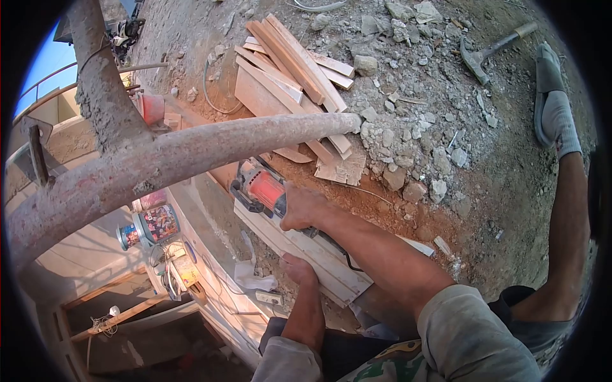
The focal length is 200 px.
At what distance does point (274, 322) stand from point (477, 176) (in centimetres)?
58.2

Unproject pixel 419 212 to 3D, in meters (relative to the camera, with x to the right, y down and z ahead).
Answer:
(0.267, 0.040, 0.406)

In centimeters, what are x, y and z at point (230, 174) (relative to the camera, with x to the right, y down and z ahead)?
(-26.0, -7.4, 64.5)

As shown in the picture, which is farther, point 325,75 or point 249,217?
point 249,217

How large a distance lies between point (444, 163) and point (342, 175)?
0.240 m

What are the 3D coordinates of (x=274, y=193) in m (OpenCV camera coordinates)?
(-0.066, -0.004, 0.413)

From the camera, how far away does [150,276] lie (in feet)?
5.182

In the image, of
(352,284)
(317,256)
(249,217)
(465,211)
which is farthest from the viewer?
(249,217)

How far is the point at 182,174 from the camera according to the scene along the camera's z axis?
127 mm

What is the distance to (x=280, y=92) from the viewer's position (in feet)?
1.480

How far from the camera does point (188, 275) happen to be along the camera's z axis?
57.06 inches

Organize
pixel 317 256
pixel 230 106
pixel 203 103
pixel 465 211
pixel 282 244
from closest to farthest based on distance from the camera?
pixel 465 211
pixel 317 256
pixel 282 244
pixel 230 106
pixel 203 103

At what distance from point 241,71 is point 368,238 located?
0.697m

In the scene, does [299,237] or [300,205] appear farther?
[299,237]

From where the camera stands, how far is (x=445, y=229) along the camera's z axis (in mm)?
383

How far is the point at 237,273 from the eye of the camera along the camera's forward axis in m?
0.864

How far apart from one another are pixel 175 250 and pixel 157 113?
4.101 feet

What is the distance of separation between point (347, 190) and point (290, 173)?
191mm

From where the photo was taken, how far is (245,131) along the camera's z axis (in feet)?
0.552

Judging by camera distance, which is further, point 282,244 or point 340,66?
point 282,244

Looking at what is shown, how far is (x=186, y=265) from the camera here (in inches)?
57.17

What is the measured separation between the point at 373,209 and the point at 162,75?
203.6 cm

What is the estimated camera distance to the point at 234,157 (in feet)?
0.546
